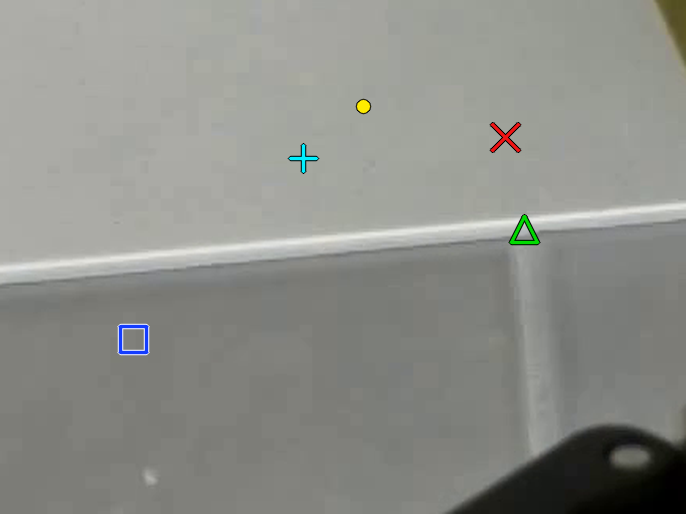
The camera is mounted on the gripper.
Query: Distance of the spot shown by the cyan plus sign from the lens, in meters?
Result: 0.261 meters
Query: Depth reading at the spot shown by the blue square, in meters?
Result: 0.270 meters
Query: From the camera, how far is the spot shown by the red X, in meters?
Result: 0.261 meters
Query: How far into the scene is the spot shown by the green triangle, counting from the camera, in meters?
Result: 0.263 meters
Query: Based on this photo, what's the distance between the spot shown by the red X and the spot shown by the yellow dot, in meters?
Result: 0.032 meters
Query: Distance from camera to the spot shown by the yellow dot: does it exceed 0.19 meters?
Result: yes
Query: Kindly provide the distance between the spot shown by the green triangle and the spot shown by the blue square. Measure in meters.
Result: 0.089 meters
